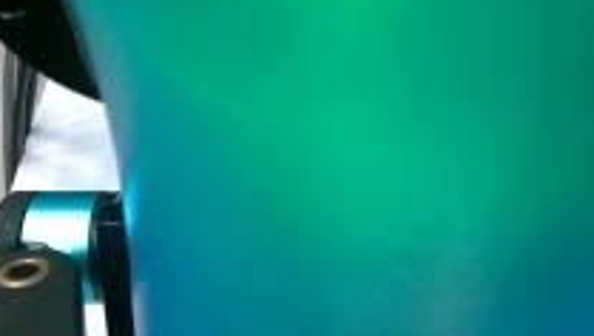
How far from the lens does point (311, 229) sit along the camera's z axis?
0.168 ft

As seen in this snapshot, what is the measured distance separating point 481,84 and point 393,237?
14 mm

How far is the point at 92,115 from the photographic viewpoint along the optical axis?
1.075 ft

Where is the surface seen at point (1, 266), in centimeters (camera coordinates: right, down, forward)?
(-3.6, 1.2, 7.4)

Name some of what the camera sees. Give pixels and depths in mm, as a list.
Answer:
- bottle [416,135]: 46 mm

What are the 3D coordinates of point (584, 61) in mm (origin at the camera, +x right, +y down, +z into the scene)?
(19, -7, 42)

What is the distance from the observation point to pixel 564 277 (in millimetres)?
53

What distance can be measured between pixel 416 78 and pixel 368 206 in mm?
11

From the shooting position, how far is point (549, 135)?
4.5 cm

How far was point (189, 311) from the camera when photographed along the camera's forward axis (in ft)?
0.209

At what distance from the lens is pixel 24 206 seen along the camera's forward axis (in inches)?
3.53

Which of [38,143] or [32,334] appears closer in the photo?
[32,334]

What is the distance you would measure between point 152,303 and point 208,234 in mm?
18

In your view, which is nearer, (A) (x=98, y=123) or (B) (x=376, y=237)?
(B) (x=376, y=237)

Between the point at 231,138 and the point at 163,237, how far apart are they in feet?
0.056

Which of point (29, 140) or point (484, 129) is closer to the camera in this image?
point (484, 129)

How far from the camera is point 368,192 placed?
0.048 m

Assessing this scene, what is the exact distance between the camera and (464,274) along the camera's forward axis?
2.04 inches
